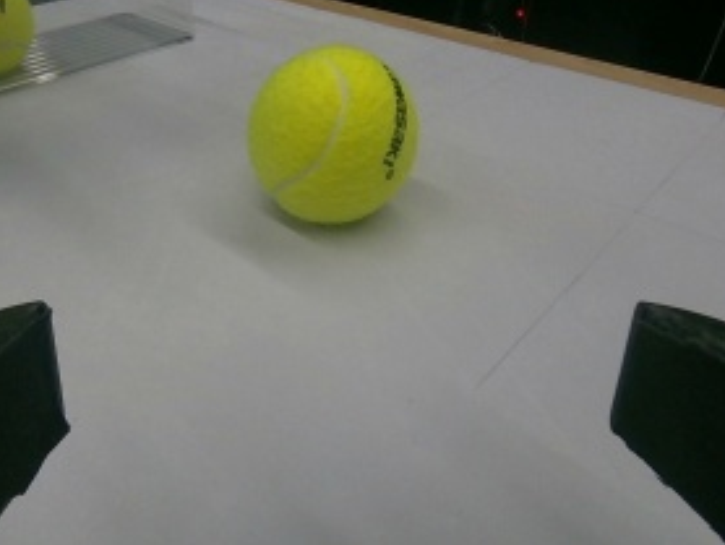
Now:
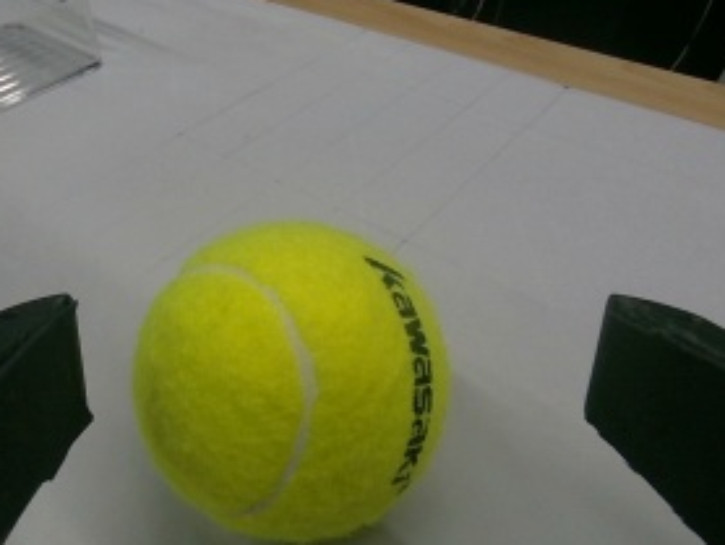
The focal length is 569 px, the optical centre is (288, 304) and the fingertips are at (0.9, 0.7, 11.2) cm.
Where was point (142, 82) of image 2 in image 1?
[222, 48]
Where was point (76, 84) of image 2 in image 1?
[174, 48]
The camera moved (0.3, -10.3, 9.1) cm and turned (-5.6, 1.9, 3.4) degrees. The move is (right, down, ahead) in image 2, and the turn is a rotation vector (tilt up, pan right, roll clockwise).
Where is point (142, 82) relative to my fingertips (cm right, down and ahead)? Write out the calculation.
In image 1: (222, 48)
Lens distortion: small
With the camera's turn undone = (222, 48) rotated by (5.6, -1.9, -3.4) degrees = (181, -18)
Disparity in y = -18 - 82 = -100 px
Pixels from centre = -18 - 304 = -322 px
Depth = (focal length · move down - pixels from centre · move ahead) / disparity = (569 · (-10.3) - (-322) · 9.1) / (-100) = (-5860.7 - (-2930.2)) / (-100) = -2930.5 / (-100) = 29.3 cm
Right of the camera = (x - centre x) · depth / focal length = (142 - 288) · 29.3 / 569 = -7.5 cm
Down from the camera = (y - centre y) · depth / focal length = (82 - 304) · 29.3 / 569 = -11.4 cm
Offset = (right, down, depth) - fingertips = (-7.5, -11.4, 29.3) - (0.9, 0.7, 11.2) = (-8.4, -12.1, 18.1) cm
Would closing now pinch that exact spot? no
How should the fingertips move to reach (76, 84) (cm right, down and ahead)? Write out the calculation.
In image 1: (174, 48)
Lens distortion: small
With the camera's turn undone = (174, 48) rotated by (5.6, -1.9, -3.4) degrees = (130, -16)
Disparity in y = -16 - 84 = -100 px
Pixels from centre = -16 - 304 = -320 px
Depth = (focal length · move down - pixels from centre · move ahead) / disparity = (569 · (-10.3) - (-320) · 9.1) / (-100) = (-5860.7 - (-2912)) / (-100) = -2948.7 / (-100) = 29.5 cm
Right of the camera = (x - centre x) · depth / focal length = (76 - 288) · 29.5 / 569 = -11.0 cm
Down from the camera = (y - centre y) · depth / focal length = (84 - 304) · 29.5 / 569 = -11.4 cm
Offset = (right, down, depth) - fingertips = (-11.0, -11.4, 29.5) - (0.9, 0.7, 11.2) = (-11.9, -12.1, 18.3) cm
Would closing now pinch that exact spot? no
